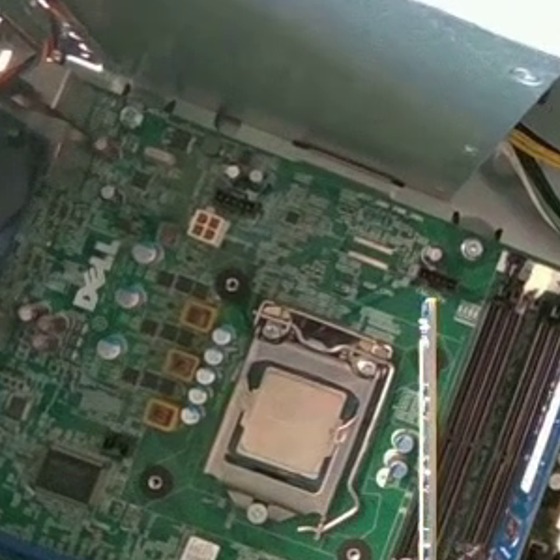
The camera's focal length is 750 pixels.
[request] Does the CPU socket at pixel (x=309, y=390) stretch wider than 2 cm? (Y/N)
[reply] Y
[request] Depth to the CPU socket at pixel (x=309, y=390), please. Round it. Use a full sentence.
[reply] Seen from the camera, the CPU socket at pixel (x=309, y=390) lies at a depth of 26 cm.
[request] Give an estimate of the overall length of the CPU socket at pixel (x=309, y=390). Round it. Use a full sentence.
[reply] Based on the photo, the length of the CPU socket at pixel (x=309, y=390) is estimated at 7 cm.
